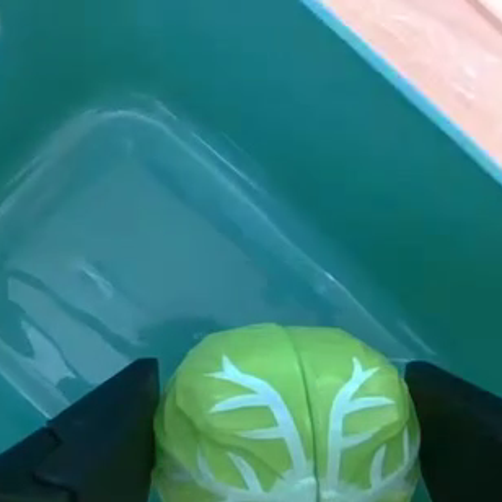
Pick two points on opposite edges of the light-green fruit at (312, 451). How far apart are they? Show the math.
Real size ~ 4.6 cm
Endpoints: (158, 451), (416, 451)
Size in pixels = 416 - 158 = 258 px
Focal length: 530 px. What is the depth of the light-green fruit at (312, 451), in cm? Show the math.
Depth = focal length * real size / size in pixels = 530 * 4.6 / 258 = 9.4 cm
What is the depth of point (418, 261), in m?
0.12
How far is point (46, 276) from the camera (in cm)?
13.4
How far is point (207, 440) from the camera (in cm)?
8.8
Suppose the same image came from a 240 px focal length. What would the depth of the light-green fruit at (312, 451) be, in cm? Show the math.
Depth = focal length * real size / size in pixels = 240 * 4.6 / 258 = 4.3 cm
